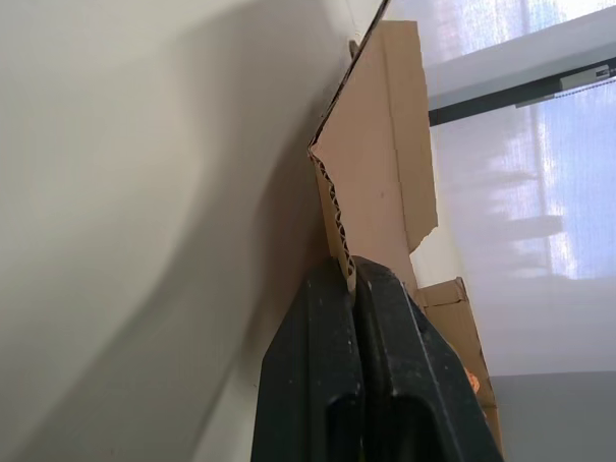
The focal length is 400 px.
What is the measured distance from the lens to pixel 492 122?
2.711 ft

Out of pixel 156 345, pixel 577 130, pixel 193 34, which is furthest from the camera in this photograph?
pixel 577 130

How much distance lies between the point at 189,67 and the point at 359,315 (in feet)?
0.23

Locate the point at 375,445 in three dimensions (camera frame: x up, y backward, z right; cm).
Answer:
(-3.3, -6.1, 1.0)

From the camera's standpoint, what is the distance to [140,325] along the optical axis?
2.95 inches

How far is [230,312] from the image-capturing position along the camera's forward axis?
0.313 feet

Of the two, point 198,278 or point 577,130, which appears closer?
point 198,278

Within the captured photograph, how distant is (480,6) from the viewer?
727 millimetres

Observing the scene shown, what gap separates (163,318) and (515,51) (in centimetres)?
87.8

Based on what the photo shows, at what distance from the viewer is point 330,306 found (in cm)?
7.0

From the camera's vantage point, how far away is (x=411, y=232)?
1.046 feet

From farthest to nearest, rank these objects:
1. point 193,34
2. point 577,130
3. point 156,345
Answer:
1. point 577,130
2. point 193,34
3. point 156,345

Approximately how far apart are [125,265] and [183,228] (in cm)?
1.6

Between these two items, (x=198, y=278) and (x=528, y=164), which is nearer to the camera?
(x=198, y=278)

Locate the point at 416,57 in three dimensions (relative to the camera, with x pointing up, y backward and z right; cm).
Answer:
(10.5, -24.4, 6.6)

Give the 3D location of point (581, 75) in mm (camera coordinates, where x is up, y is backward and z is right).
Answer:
(294, -758, 518)

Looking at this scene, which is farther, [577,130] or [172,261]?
[577,130]

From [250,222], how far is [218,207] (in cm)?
1.2

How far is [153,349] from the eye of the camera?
0.250 ft

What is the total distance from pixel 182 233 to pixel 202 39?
53mm

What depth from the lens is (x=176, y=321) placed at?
8.2 centimetres

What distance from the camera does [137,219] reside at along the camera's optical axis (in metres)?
0.08

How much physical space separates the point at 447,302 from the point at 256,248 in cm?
21.6
